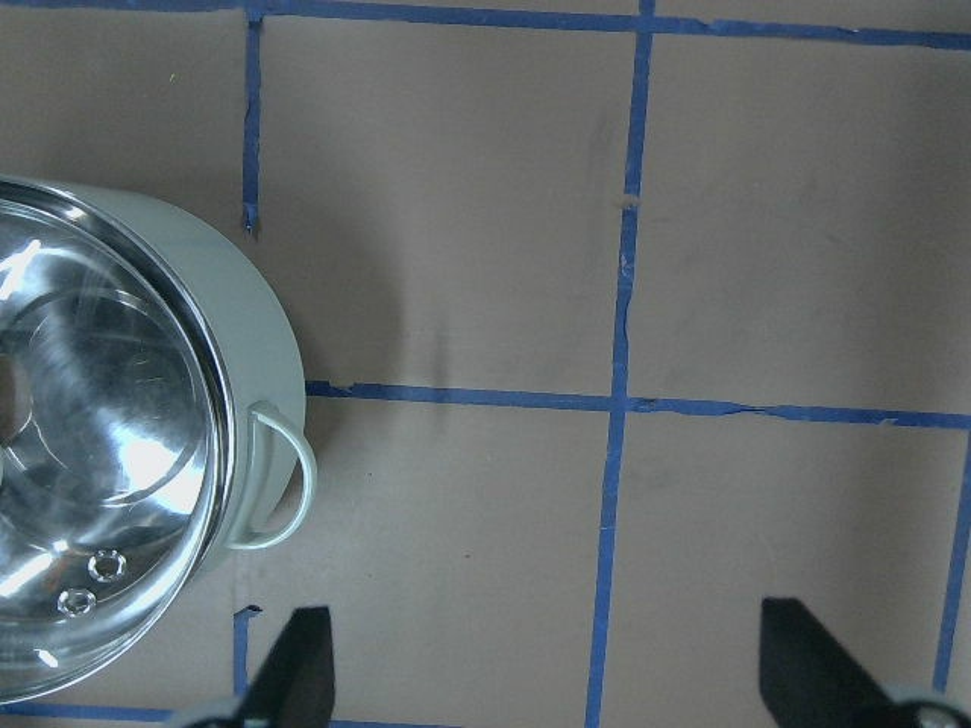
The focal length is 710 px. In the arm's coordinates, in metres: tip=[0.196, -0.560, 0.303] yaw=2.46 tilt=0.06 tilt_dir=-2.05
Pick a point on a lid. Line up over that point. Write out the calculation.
Lid: at (109, 417)
Going straight down, the gripper lands at: (514, 429)
Error right in the image ≈ -0.247 m
Error up in the image ≈ 0.016 m
Image right, in the arm's axes = (cos(yaw), sin(yaw)) = (cos(2.46), sin(2.46)) = (-0.777, 0.630)
Image up, in the arm's axes = (-sin(yaw), cos(yaw)) = (-0.630, -0.777)
Move = error right × image right + error up × image up = -0.247 × (-0.777, 0.630) + 0.016 × (-0.630, -0.777) = (0.182, -0.168) m
Goal = tip + move = (0.196, -0.560) + (0.182, -0.168) = (0.378, -0.728) m
Length of the move = √(0.182² + (-0.168)²) = 0.248 m
Lined up already (within 0.02 m)? 0.248 ≥ 0.02, so no
